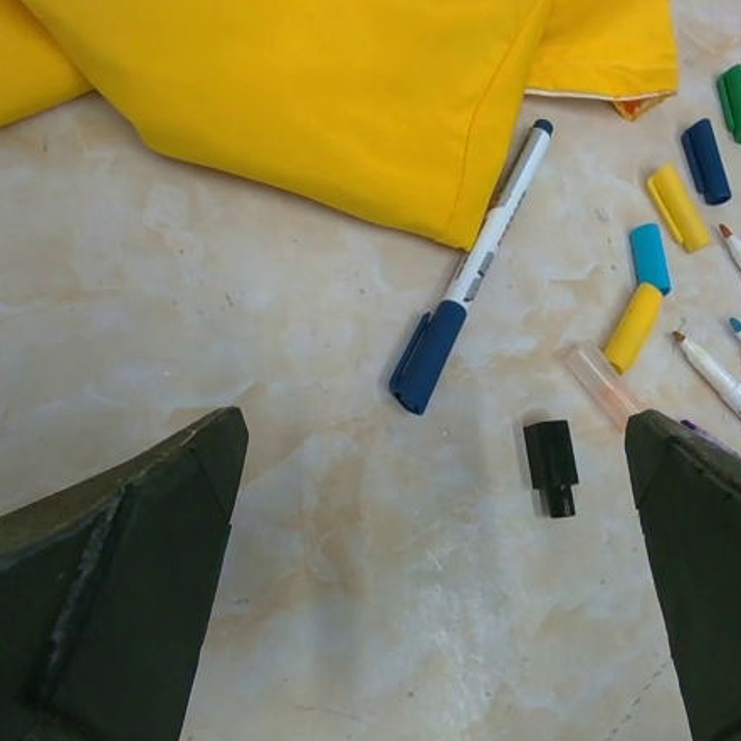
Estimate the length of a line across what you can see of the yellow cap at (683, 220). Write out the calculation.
Physical span ≈ 3.9 cm
Edge pixels: (657, 171), (698, 249)
Span in pixels = √((698 - 657)² + (249 - 171)²) = 88 px
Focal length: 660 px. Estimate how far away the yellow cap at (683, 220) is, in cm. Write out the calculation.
Distance from the camera = focal length · physical span / span in pixels = 660 · 3.9 / 88 = 29.2 cm
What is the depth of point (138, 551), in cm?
9.8
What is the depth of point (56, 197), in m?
0.20
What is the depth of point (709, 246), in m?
0.30
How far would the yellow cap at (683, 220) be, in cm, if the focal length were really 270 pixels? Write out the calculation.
Distance from the camera = focal length · physical span / span in pixels = 270 · 3.9 / 88 = 12.0 cm
